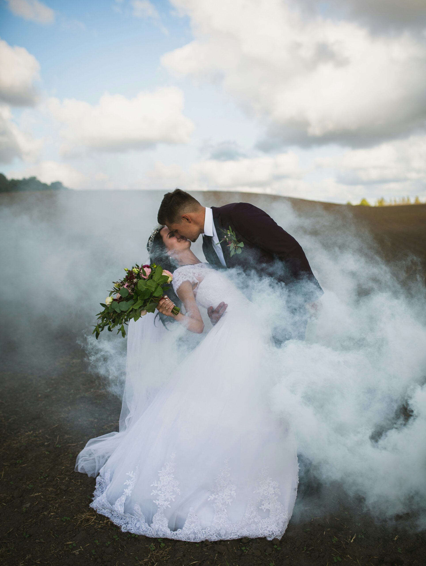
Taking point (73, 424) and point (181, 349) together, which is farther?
point (73, 424)

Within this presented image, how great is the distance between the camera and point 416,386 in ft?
9.48

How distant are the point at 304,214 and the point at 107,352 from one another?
900 centimetres

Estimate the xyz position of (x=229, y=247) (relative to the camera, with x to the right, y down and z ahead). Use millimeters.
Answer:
(132, -283, 2783)

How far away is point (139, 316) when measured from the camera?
102 inches

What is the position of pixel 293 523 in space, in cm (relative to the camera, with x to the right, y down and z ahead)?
(56, 167, 241)

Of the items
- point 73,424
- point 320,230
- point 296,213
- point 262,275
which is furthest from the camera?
point 296,213

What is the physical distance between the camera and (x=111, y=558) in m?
2.23

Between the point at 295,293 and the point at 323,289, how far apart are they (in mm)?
3607

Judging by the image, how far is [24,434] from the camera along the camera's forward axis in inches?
151

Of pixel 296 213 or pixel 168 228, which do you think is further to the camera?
pixel 296 213

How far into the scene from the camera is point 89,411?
4293 mm

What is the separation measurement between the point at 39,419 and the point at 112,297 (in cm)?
251

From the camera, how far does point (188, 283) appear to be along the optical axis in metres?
2.70

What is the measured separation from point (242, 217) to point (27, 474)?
9.82 feet

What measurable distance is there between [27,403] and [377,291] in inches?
228

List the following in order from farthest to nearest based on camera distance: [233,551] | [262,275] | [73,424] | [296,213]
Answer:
[296,213], [73,424], [262,275], [233,551]

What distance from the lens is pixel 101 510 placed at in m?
2.58

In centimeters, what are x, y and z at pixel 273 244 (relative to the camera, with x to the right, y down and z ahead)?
(46, -29, 267)

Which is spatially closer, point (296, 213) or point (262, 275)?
point (262, 275)

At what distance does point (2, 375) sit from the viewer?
17.8 ft

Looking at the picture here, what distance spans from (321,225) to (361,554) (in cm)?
988

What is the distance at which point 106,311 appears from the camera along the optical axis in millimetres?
2637
